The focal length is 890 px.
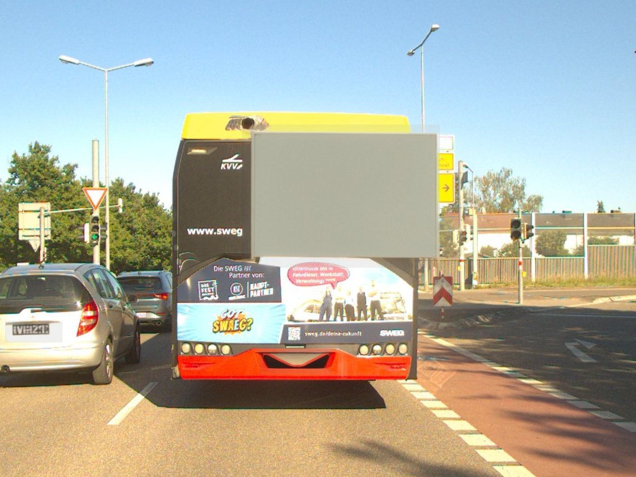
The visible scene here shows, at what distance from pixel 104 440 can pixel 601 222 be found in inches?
2474

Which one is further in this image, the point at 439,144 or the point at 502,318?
the point at 439,144

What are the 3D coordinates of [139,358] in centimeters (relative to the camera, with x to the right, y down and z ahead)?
(-287, 184, 1431)

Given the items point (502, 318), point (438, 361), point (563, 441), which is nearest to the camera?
point (563, 441)

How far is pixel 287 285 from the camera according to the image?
9044 millimetres

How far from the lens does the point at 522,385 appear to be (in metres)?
11.7

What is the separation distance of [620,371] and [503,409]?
4800mm

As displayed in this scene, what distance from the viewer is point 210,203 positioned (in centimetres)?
907

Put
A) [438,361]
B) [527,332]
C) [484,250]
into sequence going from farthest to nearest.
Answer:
[484,250]
[527,332]
[438,361]

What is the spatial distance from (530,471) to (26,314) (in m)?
6.94

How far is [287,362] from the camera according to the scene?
912 centimetres

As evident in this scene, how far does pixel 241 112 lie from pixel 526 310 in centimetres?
2135

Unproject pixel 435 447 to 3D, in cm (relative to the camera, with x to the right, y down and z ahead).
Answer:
(101, 172, 768)

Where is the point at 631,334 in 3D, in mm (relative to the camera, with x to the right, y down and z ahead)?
(7191, 2099, 20608)

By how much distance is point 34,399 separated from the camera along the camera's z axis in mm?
10628

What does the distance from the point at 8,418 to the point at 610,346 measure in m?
12.5

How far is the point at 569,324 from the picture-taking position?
931 inches

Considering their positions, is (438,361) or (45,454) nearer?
(45,454)

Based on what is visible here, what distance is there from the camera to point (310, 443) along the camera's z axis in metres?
7.88

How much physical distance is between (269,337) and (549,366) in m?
6.67

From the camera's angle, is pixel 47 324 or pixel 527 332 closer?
pixel 47 324

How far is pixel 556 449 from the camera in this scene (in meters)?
7.67

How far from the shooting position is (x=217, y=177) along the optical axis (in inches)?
357
